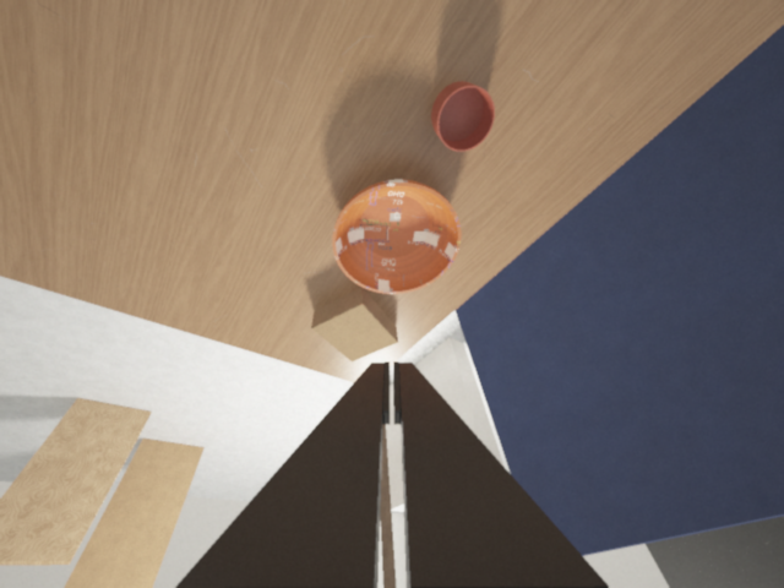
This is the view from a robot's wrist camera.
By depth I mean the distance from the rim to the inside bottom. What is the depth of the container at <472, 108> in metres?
0.024 metres
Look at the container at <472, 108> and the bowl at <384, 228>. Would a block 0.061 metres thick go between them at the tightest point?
No
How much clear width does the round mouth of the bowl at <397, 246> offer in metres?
0.114 metres
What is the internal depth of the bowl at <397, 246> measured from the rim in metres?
0.033 metres
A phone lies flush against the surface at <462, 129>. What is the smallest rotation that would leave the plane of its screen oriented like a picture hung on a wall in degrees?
89°
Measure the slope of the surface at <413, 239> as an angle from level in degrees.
0°
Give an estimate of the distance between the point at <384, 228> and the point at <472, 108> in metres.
0.126 metres
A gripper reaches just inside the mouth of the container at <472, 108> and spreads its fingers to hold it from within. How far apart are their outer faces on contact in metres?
0.041 metres
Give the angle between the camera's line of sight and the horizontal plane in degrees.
48°
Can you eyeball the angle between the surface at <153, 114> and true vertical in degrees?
90°
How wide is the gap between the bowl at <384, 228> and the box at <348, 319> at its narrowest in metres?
0.027 metres
